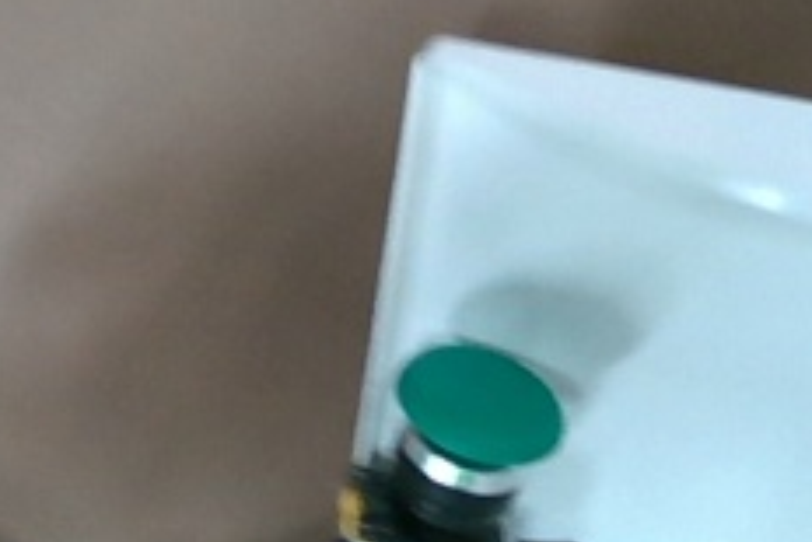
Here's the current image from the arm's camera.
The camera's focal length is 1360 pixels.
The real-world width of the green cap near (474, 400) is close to 34 mm.
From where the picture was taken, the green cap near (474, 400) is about 300 mm away.
